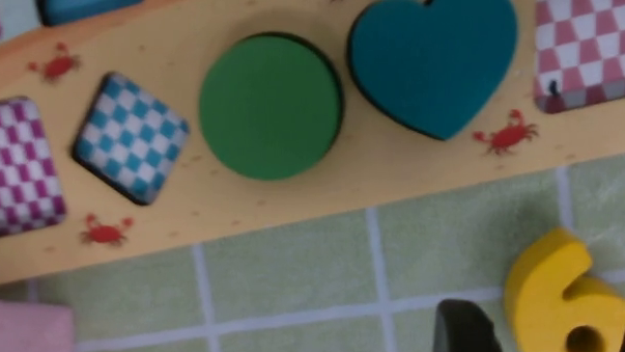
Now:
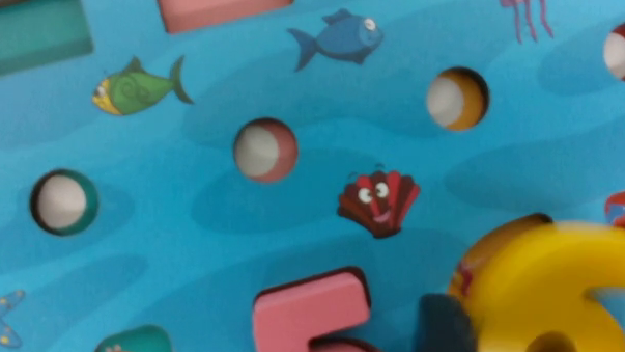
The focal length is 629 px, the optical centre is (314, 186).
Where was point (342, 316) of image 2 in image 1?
out of view
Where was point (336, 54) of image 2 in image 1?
out of view
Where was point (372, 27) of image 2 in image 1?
out of view
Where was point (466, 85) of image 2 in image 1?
out of view
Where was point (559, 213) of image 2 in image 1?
out of view
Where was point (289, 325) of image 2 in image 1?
out of view
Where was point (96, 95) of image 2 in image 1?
out of view
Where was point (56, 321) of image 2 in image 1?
out of view
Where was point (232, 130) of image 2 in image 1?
out of view
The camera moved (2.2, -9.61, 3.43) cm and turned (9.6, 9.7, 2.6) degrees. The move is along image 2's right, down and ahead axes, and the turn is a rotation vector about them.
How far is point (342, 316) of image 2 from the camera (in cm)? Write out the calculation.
In image 1: out of view, so can't triangulate
Depth by eye ≈ 11.3 cm
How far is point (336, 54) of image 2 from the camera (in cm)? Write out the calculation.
In image 1: out of view, so can't triangulate
Depth by eye ≈ 12.0 cm
